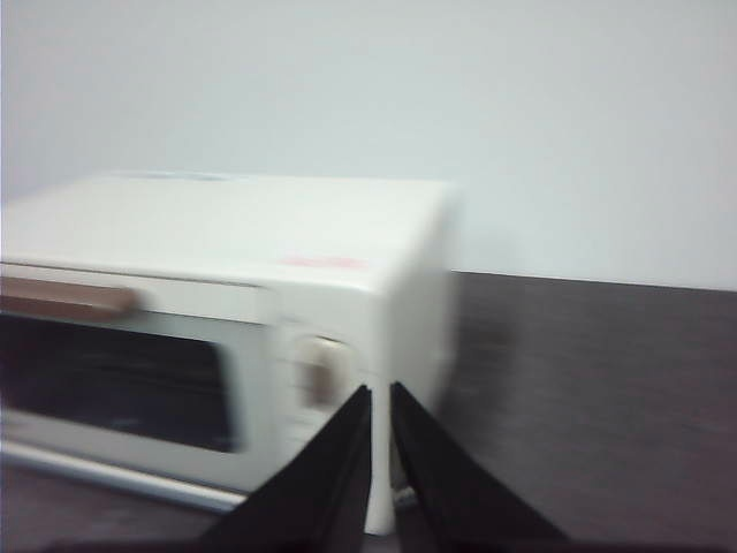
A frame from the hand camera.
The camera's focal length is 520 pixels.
In camera coordinates, the point at x=468, y=143 has a depth of 26.6 inches.
Judging by eye, the point at x=668, y=446 is 16.7 inches from the camera.
The point at x=714, y=434 lies at roughly 17.1 inches from the camera.
The actual distance between the point at x=668, y=446 and the point at x=468, y=143 is close to 16.4 inches.
The point at x=165, y=378 is at a depth of 13.4 inches.
The distance between the lens and the point at x=380, y=145 is 27.8 inches.
As for the point at x=507, y=474 and the point at x=278, y=517, the farther away is the point at x=507, y=474.
